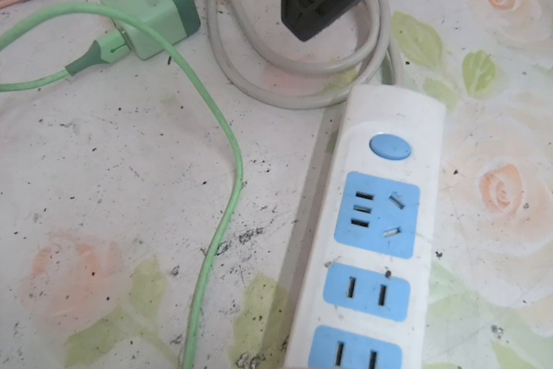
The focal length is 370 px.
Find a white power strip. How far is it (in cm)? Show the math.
Position in the image: (361, 300)
Edges: (316, 229), (430, 254)
Apparent size = √((430 − 316)² + (254 − 229)²) = 117 px
Physical size ≈ 4.9 cm
Distance from the camera = focal length × physical size ÷ apparent size = 370 × 4.9 ÷ 117 = 15.5 cm
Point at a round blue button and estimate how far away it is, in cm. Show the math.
Position in the image: (391, 146)
Edges: (369, 141), (410, 152)
Apparent size = √((410 − 369)² + (152 − 141)²) = 42 px
Physical size ≈ 2.0 cm
Distance from the camera = focal length × physical size ÷ apparent size = 370 × 2.0 ÷ 42 = 17.6 cm
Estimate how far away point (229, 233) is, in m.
0.189
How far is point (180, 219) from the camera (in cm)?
19.1
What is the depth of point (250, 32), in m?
0.245
